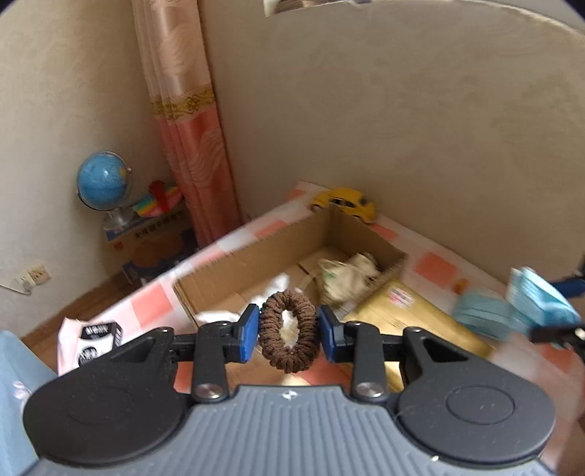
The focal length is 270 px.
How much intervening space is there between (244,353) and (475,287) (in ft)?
1.13

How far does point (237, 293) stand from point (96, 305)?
113.7 centimetres

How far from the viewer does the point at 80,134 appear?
74.3cm

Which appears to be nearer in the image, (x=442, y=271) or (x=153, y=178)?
(x=442, y=271)

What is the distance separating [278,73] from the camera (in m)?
0.47

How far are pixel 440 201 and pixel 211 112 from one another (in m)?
0.66

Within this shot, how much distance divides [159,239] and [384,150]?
84.0cm

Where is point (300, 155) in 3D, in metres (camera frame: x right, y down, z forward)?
(0.024, -0.193, 0.556)

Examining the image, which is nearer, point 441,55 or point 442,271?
point 441,55

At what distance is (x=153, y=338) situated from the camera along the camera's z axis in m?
0.09

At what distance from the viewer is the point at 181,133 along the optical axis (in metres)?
0.67

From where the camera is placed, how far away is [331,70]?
37.9 centimetres

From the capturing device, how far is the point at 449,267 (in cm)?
34.3

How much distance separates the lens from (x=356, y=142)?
0.43m

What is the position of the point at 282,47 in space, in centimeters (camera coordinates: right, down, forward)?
(-1.4, -38.3, 42.3)

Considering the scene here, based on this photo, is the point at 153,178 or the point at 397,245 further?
the point at 153,178

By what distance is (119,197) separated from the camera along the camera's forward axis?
2.720ft
